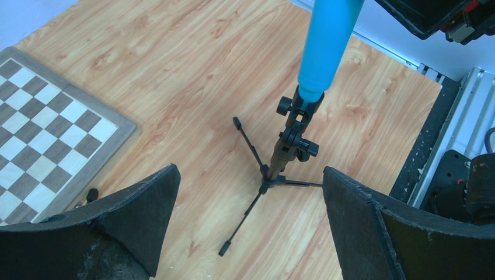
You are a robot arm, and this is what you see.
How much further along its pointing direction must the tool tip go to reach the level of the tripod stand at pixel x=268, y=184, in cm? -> 9.9 cm
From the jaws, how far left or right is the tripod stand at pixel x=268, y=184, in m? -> right: 0.025 m
